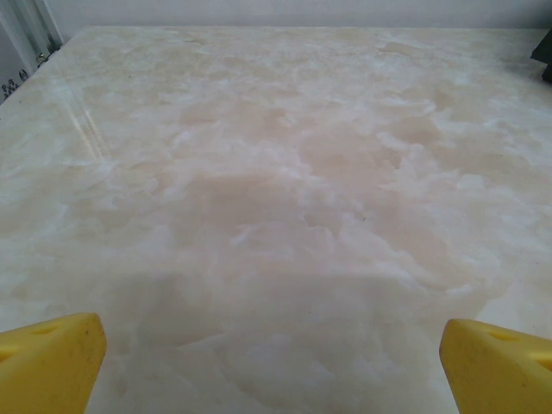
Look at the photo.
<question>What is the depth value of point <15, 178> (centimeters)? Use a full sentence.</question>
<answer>Along the camera's viewing axis, point <15, 178> is 23.3cm out.</answer>
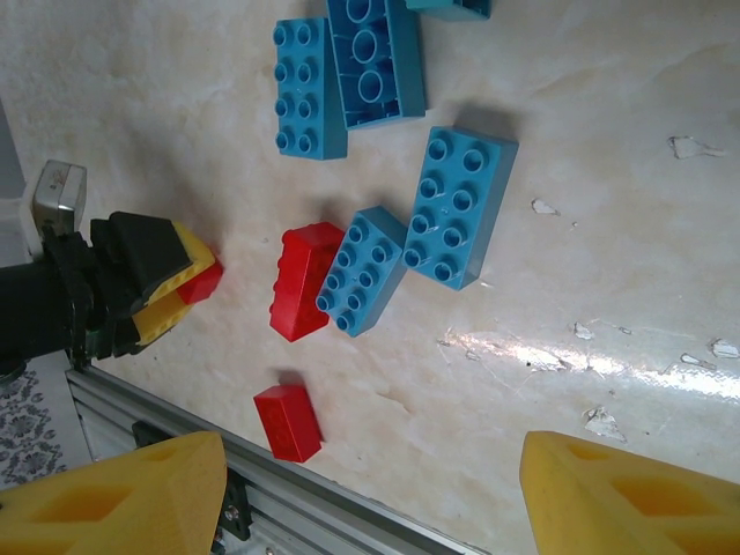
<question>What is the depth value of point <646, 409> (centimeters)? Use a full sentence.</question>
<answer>Along the camera's viewing axis, point <646, 409> is 18.2cm out.</answer>
